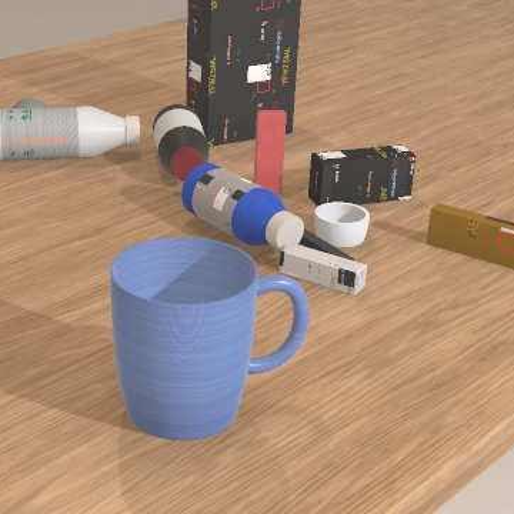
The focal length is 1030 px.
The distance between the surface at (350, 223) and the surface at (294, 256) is 2.9 inches.
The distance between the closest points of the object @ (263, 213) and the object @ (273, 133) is 1.6 inches.
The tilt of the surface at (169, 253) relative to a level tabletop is 90°.
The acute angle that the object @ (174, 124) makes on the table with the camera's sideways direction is 81°.
